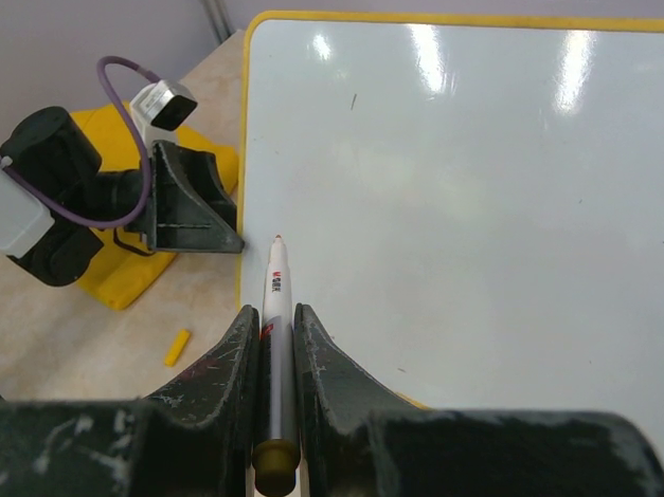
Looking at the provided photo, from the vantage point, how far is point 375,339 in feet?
1.217

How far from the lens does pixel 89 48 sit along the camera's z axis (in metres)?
0.696

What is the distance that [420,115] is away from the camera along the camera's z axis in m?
0.302

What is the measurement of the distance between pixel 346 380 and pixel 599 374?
26.2 centimetres

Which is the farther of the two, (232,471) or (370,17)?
(370,17)

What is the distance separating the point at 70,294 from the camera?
1.766 feet

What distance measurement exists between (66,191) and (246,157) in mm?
177

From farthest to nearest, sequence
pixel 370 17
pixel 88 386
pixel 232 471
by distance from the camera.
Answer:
pixel 88 386, pixel 370 17, pixel 232 471

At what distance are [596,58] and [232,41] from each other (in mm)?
747

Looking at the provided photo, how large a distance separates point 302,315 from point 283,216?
263mm

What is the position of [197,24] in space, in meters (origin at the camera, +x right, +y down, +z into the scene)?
(-0.257, -0.426, 0.850)

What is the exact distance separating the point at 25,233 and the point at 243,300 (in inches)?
7.99

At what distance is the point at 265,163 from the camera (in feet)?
1.246

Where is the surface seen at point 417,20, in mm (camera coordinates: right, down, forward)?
(52, -140, 286)

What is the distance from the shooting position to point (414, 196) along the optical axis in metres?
0.320

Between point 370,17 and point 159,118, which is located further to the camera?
point 159,118

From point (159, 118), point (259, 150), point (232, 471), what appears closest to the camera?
point (232, 471)

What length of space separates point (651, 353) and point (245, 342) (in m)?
0.262

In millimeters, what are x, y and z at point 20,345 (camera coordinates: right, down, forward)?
(-366, 114, 504)

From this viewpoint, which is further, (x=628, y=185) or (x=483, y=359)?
(x=483, y=359)

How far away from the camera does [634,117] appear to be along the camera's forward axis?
245mm

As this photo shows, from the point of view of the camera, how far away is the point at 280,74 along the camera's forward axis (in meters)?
0.347

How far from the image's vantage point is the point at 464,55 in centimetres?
27.8
